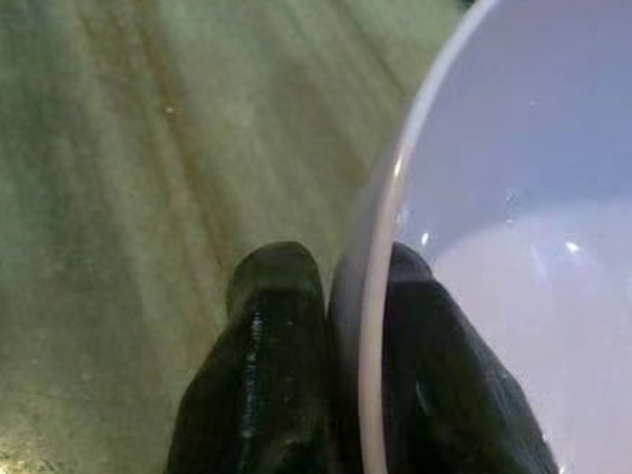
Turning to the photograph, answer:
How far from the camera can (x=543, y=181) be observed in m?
0.131

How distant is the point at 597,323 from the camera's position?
0.429 ft

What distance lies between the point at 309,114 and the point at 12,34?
78mm

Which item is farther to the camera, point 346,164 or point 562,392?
point 346,164

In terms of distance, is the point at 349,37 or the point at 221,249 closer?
the point at 221,249

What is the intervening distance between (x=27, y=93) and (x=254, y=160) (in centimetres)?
5.6

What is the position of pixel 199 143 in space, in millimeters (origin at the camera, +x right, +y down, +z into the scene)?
(-29, -23, 146)

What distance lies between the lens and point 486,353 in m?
0.064

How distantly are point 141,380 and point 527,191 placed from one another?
0.302ft

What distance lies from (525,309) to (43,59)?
0.429 ft

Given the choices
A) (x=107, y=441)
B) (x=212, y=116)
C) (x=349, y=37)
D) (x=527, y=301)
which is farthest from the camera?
(x=349, y=37)

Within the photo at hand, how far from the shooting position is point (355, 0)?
0.196 m

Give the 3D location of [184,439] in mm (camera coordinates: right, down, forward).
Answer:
(-14, 21, 61)

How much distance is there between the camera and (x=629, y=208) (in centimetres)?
14.0

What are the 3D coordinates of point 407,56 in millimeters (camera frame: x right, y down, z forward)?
(29, -57, 182)

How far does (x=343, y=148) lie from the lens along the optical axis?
15.2 centimetres

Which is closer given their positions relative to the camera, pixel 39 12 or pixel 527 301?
pixel 527 301

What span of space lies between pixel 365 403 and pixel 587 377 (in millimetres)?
83

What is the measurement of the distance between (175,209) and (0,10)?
0.073 meters

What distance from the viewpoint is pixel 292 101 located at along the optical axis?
162 mm

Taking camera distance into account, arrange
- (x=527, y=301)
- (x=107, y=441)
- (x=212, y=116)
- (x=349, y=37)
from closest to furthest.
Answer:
(x=107, y=441)
(x=527, y=301)
(x=212, y=116)
(x=349, y=37)

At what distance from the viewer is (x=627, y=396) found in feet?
0.418

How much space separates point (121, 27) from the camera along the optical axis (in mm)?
159
